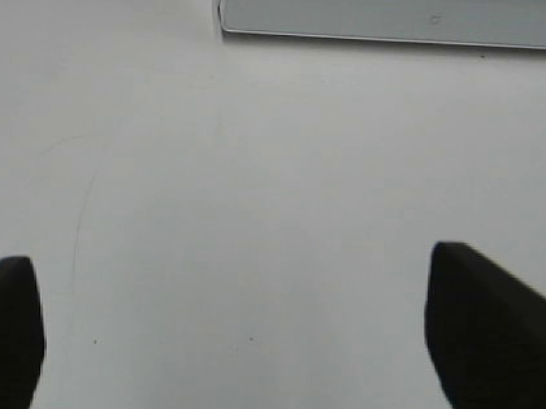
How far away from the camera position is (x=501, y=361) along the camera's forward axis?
3.88 inches

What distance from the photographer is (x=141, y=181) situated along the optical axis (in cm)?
43.3

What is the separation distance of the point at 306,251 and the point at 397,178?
0.09 meters

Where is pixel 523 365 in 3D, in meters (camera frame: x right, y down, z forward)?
(0.034, 0.022, 0.093)

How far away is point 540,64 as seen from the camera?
54.7 cm

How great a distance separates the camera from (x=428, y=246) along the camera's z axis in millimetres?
429

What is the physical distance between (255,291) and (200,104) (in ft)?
0.52

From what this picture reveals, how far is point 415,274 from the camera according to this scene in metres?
0.42

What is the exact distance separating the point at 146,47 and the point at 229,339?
0.840ft

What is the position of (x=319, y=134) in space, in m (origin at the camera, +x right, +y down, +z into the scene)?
(0.034, -0.052, 0.474)

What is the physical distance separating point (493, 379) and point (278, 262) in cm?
31.0

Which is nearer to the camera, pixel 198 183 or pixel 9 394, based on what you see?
pixel 9 394

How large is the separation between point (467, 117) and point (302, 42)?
5.71 inches

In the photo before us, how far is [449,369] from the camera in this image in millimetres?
118

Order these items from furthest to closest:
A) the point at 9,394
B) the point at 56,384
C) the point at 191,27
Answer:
the point at 191,27
the point at 56,384
the point at 9,394

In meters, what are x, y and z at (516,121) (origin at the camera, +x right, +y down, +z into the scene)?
(0.187, -0.065, 0.504)

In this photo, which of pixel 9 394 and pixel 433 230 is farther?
pixel 433 230

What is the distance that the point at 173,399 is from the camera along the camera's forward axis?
35.4cm

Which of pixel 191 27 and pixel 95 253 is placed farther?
pixel 191 27

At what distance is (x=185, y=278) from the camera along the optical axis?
395 mm

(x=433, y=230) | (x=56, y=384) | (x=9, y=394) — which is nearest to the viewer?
(x=9, y=394)

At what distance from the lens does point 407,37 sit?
517mm

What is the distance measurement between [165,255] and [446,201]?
0.19m
